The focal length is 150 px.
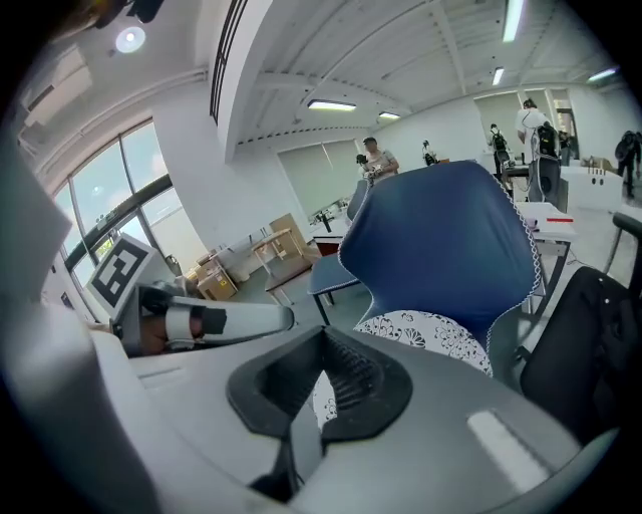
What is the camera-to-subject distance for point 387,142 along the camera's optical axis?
14.334 ft

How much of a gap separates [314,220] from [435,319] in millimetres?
3862

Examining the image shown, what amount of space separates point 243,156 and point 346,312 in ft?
12.071

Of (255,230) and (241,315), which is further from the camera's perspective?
(255,230)

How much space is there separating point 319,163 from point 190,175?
3236mm

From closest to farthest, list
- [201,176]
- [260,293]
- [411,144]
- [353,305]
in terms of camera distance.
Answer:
[353,305] → [260,293] → [201,176] → [411,144]

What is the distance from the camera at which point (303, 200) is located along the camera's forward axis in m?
3.765

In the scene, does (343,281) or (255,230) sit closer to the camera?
(343,281)

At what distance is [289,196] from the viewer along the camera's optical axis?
3.530m

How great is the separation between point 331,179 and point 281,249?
2.588 m

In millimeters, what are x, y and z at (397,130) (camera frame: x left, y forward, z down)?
(-2438, 3860, -4074)

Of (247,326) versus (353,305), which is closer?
(247,326)

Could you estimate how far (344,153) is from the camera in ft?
14.486

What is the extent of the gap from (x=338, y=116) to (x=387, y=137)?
2139mm

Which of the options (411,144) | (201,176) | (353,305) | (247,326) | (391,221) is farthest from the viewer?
(411,144)

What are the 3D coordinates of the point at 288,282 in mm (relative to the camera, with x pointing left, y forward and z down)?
(246, 1037, 201)

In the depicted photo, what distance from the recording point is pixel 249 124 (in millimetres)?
2126

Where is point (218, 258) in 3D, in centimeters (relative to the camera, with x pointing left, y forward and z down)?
(197.8, 251.7, 8.5)

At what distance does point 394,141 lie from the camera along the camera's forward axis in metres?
4.163

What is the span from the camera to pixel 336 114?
10.052ft

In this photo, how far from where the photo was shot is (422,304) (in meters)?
0.347

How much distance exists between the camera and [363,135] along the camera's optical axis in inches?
190.54

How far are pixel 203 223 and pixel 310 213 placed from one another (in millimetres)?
2523
